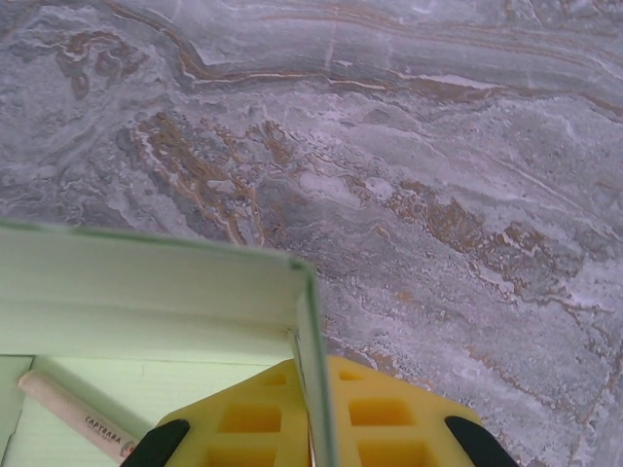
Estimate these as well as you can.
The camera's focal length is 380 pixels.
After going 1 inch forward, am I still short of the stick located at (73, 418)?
yes
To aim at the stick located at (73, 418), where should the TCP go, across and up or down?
left 4.5 inches; down 3.3 inches
